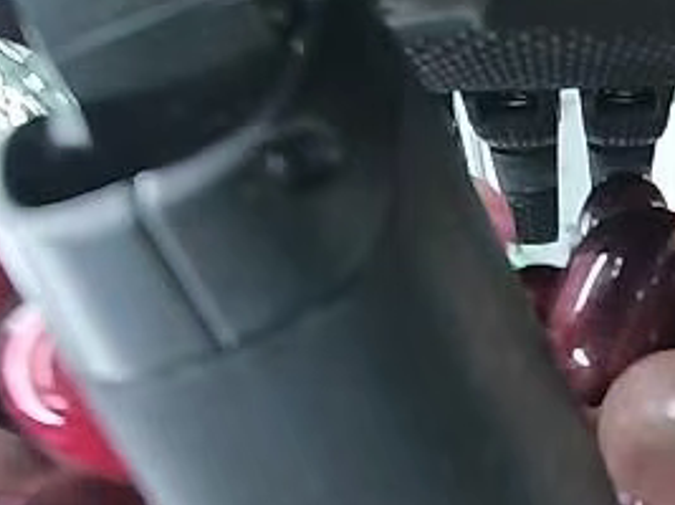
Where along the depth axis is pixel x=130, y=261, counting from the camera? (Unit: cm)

5.7

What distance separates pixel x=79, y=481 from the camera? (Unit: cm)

11.9

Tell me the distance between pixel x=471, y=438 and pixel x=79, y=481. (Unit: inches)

3.0

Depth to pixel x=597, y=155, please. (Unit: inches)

5.2

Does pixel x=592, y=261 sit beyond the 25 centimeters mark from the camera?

No.

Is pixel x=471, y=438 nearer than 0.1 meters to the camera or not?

Yes.

